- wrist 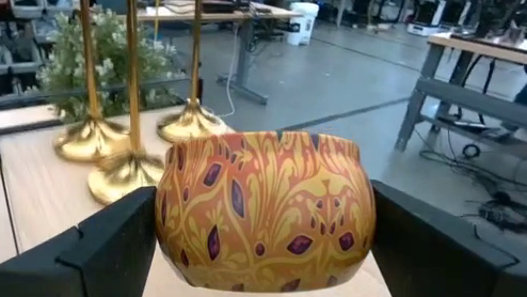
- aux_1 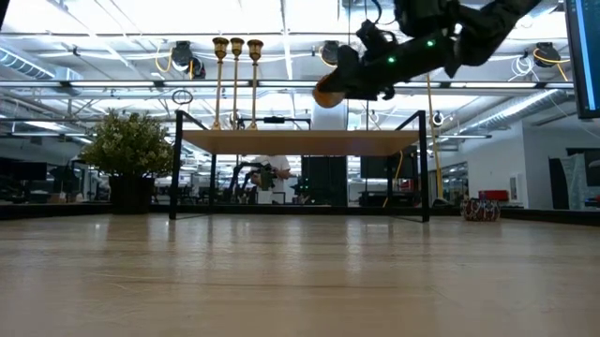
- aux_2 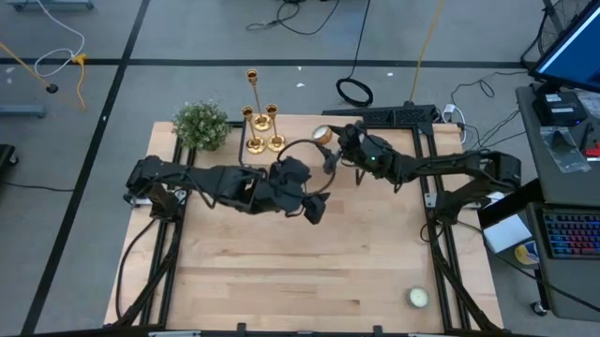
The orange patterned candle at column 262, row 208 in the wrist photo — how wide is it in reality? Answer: 1.4 inches
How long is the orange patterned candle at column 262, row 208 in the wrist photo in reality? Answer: 2.2 inches
